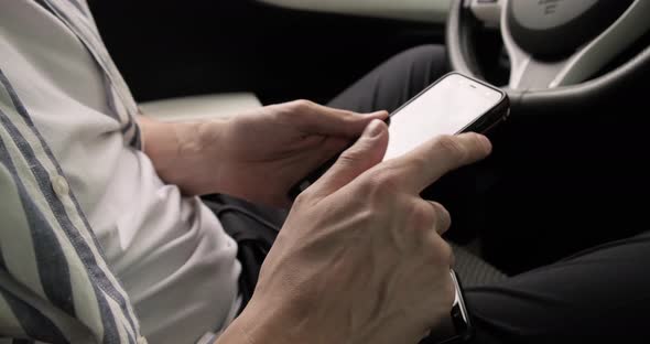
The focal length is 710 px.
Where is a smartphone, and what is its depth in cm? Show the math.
Position in the image: (436, 116)
Endpoints: (289, 193), (500, 89)
Size in the image = √((500 - 289)² + (193 - 89)²) = 235 px
Real size ≈ 14.5 cm
Distance from the camera = focal length · real size / size in the image = 710 · 14.5 / 235 = 43.8 cm
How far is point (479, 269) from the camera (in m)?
0.469
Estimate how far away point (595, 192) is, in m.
0.581
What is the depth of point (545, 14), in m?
0.489
